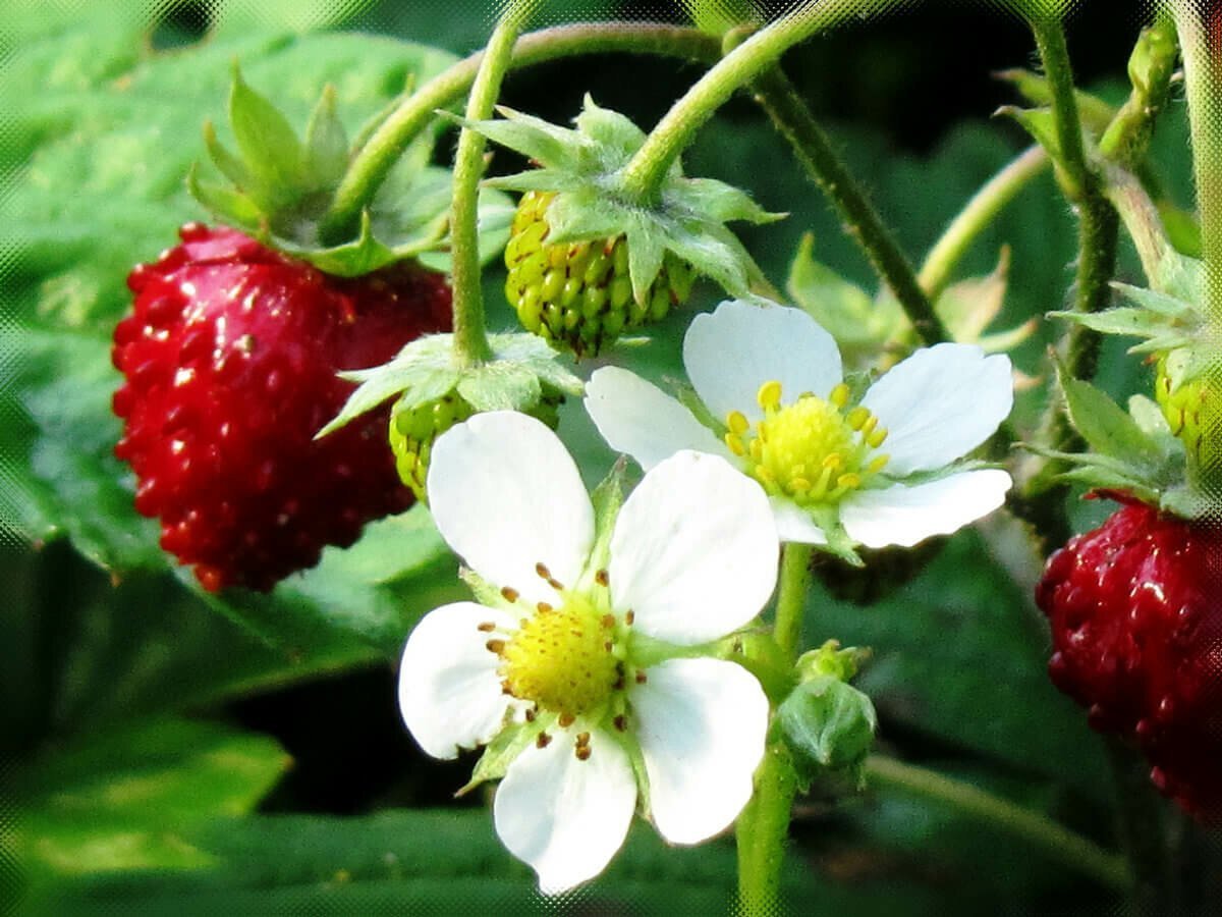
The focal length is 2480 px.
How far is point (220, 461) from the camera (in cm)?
10.3
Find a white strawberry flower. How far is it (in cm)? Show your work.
Pixel: (593, 643)
Edge pixels: (542, 423), (622, 842)
Apparent span = √((622 − 542)² + (842 − 423)²) = 427 px
Physical span ≈ 1.5 cm
Distance from the camera = focal length × physical span ÷ apparent span = 2480 × 1.5 ÷ 427 = 8.7 cm
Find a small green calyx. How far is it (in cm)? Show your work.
Pixel: (310, 183)
Edge pixels: (209, 154), (502, 243)
Apparent span = √((502 − 209)² + (243 − 154)²) = 306 px
Physical span ≈ 1.3 cm
Distance from the camera = focal length × physical span ÷ apparent span = 2480 × 1.3 ÷ 306 = 10.5 cm
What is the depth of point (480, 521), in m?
0.088
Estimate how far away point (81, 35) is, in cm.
13.6
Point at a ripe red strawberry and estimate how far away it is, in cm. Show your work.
Pixel: (259, 399)
Edge pixels: (233, 583), (277, 253)
Apparent span = √((277 − 233)² + (583 − 253)²) = 333 px
Physical span ≈ 1.4 cm
Distance from the camera = focal length × physical span ÷ apparent span = 2480 × 1.4 ÷ 333 = 10.4 cm
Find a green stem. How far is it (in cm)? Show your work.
Pixel: (462, 81)
Edge pixels: (323, 224), (692, 30)
Apparent span = √((692 − 323)² + (224 − 30)²) = 417 px
Physical span ≈ 1.7 cm
Distance from the camera = focal length × physical span ÷ apparent span = 2480 × 1.7 ÷ 417 = 10.1 cm
